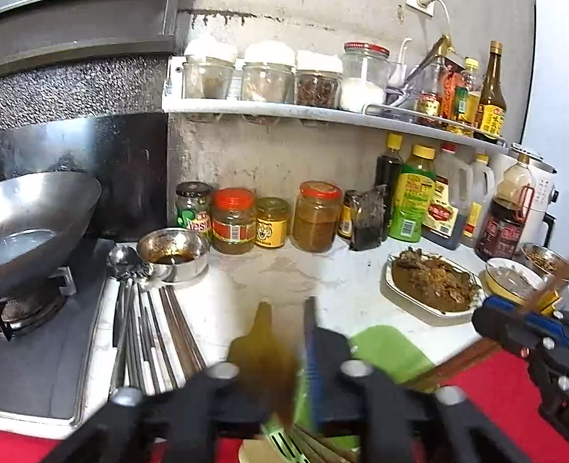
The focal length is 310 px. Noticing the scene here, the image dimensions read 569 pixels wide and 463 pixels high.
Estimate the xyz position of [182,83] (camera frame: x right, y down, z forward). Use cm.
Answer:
(-15.7, -22.8, 41.7)

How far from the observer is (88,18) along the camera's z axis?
0.35 meters

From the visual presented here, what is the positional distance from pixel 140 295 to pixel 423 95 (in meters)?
0.67

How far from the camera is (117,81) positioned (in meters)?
0.45

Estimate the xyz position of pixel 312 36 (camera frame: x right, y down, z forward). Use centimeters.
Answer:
(5.5, -38.9, 52.1)

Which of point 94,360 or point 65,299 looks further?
point 65,299

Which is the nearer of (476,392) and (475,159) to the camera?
(476,392)

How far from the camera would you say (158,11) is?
0.39 m

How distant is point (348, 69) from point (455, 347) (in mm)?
510

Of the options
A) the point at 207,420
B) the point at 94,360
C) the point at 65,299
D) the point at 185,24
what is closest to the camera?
the point at 207,420

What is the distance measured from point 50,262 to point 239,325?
0.912 feet

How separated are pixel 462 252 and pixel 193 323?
692 mm

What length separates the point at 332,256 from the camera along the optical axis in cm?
63.9

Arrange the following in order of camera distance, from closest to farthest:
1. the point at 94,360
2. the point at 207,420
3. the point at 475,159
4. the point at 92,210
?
the point at 207,420, the point at 94,360, the point at 92,210, the point at 475,159

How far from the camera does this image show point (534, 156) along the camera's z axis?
64.8cm

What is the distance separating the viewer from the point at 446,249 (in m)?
0.73

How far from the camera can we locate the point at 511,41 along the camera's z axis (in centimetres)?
63.8

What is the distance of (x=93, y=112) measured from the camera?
1.498ft

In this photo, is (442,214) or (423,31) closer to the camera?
(423,31)

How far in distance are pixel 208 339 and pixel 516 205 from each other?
0.76 meters

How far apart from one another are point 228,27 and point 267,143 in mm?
250

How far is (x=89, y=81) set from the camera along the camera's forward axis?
428mm

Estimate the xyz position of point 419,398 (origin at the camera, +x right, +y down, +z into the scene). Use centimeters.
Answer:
(3.8, 4.6, 7.1)
